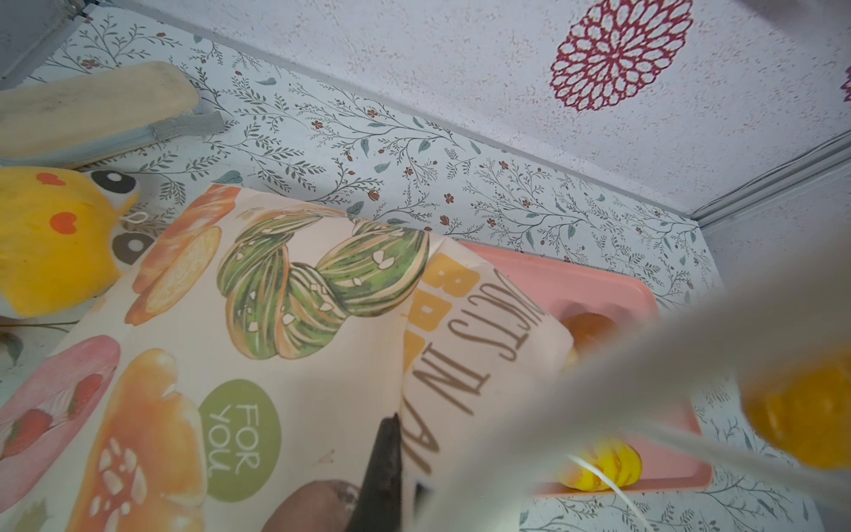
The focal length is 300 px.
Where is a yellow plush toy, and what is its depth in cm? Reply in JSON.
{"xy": [66, 246], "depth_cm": 21.4}
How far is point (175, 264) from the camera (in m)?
0.157
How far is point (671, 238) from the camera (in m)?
0.597
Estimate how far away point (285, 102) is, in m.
0.422
